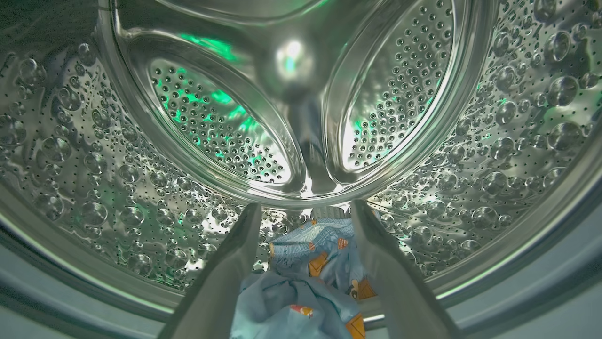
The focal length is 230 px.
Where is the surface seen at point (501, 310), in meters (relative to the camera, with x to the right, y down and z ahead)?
(0.097, 0.062, 0.106)

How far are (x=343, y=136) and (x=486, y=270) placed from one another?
0.243 m

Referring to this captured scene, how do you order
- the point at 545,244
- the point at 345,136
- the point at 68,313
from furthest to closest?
the point at 345,136, the point at 68,313, the point at 545,244

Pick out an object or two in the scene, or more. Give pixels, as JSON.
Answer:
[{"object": "steel drum", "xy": [117, 188]}, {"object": "blue bear-print garment", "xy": [301, 283]}]

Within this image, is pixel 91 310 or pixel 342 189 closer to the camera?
pixel 91 310

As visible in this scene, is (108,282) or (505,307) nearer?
(505,307)

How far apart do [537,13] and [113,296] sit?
0.409 metres

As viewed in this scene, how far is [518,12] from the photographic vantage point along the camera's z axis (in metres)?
0.195

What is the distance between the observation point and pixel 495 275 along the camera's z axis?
11.5 cm

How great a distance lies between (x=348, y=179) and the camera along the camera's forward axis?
361 millimetres

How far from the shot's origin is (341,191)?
0.371 metres

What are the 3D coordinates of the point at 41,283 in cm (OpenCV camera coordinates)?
(-15.7, 6.2, 13.3)

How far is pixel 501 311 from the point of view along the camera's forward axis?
10.6 centimetres

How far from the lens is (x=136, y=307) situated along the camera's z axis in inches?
6.35

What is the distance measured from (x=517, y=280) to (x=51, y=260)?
27.0 cm

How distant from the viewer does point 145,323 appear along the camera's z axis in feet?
0.515

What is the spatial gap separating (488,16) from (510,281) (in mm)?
248

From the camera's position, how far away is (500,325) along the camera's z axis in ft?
0.338
